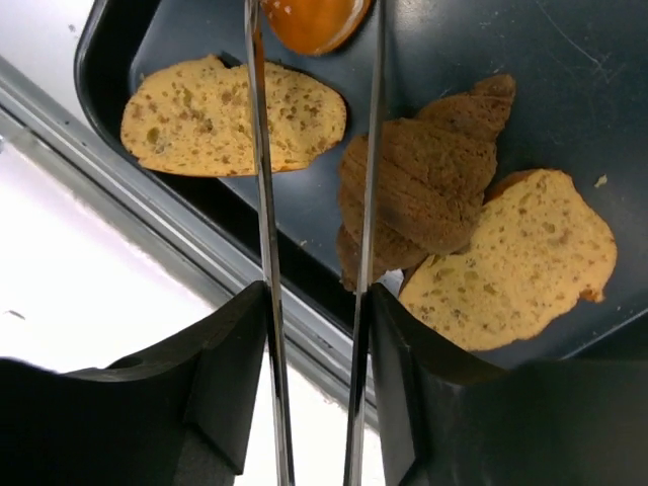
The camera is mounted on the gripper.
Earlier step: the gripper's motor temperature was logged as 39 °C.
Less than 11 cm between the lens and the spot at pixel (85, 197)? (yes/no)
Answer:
no
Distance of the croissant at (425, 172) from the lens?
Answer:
16.5 cm
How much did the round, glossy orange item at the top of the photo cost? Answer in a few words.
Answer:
Can't tell from the photo
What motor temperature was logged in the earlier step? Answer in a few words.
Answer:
39 °C
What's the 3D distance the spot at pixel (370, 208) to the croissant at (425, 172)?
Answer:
2.8 cm
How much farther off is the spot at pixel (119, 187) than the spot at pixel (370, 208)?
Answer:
8.7 cm
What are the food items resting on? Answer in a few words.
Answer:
A dark tray
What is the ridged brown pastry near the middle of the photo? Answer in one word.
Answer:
Croissant
